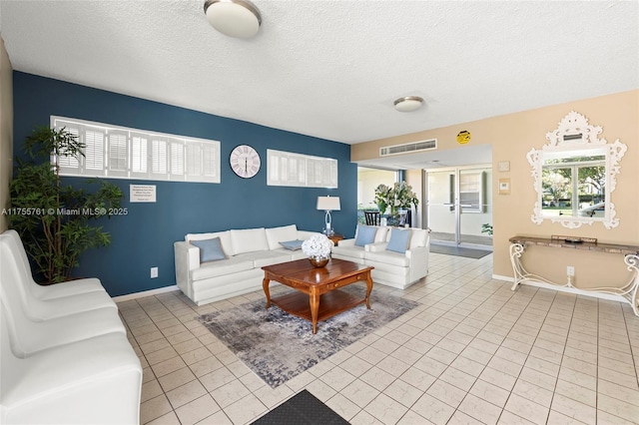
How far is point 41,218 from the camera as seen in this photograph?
2.72 metres

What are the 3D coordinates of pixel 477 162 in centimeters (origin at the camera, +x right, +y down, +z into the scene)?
(396, -126, 691)

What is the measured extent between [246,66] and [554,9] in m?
2.60

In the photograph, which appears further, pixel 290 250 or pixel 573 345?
pixel 290 250

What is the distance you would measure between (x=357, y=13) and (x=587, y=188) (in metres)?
4.01

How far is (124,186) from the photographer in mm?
3668

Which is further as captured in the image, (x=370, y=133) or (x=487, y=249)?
(x=487, y=249)

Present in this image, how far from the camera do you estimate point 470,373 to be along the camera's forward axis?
2.10 meters

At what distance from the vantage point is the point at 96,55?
2662 millimetres

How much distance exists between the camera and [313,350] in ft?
7.98

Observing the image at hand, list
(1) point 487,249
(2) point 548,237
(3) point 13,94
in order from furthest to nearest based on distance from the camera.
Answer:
1. (1) point 487,249
2. (2) point 548,237
3. (3) point 13,94

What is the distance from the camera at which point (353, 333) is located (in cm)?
273

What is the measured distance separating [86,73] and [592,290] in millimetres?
6773

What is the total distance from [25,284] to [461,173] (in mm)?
8713

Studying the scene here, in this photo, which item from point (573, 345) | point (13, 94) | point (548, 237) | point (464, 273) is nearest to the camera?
point (573, 345)

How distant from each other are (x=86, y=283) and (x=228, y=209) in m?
2.25

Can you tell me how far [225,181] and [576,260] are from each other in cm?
537

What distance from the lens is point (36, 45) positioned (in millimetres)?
2523

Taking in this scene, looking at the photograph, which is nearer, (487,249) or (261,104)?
(261,104)

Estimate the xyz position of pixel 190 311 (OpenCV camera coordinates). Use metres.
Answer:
(-1.54, 1.18, 3.29)

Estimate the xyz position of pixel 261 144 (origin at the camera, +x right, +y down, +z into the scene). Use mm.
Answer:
(-1080, -1265, 5109)

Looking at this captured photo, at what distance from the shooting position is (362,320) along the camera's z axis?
3.02m

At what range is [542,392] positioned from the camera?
190 cm
